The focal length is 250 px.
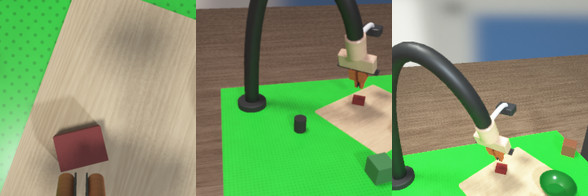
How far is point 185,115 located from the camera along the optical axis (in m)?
0.229

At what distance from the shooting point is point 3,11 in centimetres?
22.1

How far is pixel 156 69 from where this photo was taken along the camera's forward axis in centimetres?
22.9

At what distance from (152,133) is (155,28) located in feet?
0.314

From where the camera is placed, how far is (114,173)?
0.726 feet

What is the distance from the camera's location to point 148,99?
0.746ft

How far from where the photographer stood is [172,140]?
0.227 metres

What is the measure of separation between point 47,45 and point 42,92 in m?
0.044

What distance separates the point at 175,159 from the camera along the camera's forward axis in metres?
0.227

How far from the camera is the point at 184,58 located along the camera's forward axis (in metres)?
0.232

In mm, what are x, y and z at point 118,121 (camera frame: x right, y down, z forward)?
(18, 21, 224)

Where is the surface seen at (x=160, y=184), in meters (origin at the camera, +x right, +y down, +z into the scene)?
(0.055, 0.076, 0.224)

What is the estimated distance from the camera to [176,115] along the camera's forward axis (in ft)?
0.750

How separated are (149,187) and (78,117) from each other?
87mm

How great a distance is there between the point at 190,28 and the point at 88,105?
0.386 feet

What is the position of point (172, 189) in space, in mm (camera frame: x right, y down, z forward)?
(66, 80, 225)
